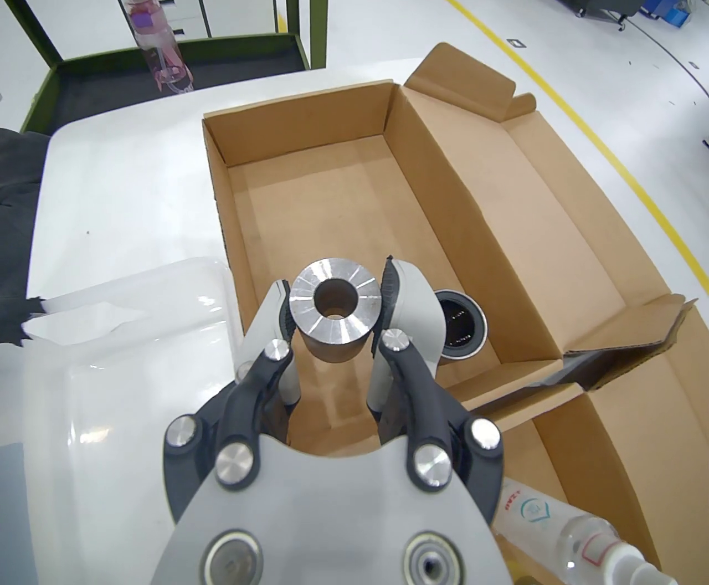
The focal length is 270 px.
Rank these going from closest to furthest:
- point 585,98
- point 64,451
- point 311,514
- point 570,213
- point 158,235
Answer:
point 311,514, point 64,451, point 158,235, point 570,213, point 585,98

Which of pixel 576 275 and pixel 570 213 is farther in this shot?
pixel 570 213

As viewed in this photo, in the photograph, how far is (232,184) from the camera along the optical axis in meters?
0.305

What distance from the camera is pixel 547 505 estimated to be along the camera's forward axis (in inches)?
5.77

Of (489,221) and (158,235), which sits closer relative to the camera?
(489,221)

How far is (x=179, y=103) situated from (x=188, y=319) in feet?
1.047

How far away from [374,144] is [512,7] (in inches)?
115.26

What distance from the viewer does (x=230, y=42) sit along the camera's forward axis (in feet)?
2.154

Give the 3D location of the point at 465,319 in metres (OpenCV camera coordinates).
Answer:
(0.090, 0.027, 0.193)

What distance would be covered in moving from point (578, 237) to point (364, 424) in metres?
0.337

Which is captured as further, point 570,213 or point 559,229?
point 570,213

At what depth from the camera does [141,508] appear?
197mm

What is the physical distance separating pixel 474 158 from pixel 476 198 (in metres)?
0.069

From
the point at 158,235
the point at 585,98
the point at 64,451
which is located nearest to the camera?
the point at 64,451

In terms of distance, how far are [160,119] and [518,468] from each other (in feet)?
1.847

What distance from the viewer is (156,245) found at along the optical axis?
28.0 cm

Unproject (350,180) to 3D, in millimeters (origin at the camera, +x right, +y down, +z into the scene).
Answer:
(8, -122, 313)

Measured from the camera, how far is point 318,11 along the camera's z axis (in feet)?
1.308

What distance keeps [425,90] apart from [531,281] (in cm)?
24.4

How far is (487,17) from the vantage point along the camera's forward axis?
176.8 cm

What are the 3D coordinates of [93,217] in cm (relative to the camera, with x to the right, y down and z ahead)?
(-28.3, -7.5, 28.8)

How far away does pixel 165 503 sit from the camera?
199 millimetres

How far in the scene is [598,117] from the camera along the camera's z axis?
1406 millimetres
